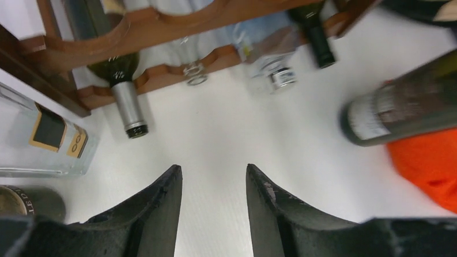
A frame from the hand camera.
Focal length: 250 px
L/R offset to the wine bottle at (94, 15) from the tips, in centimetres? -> Around 14.4 cm left.
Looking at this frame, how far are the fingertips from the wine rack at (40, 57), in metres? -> roughly 0.183 m
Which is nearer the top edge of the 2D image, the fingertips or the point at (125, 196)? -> The fingertips are nearer the top of the 2D image than the point at (125, 196).
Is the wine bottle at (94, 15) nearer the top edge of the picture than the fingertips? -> Yes.
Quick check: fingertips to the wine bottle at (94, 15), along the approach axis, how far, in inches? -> 8.8 in along the approach axis.
